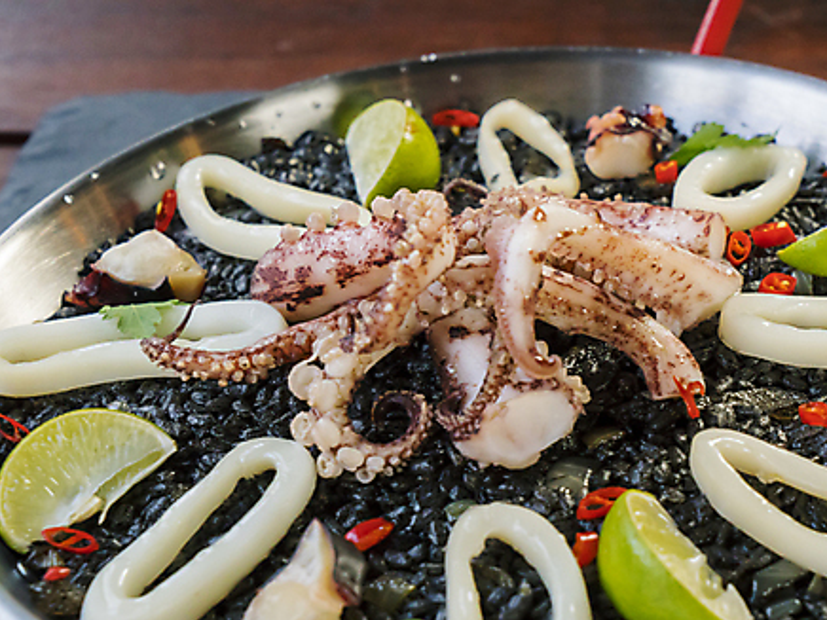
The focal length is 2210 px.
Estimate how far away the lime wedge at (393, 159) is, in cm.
72.8
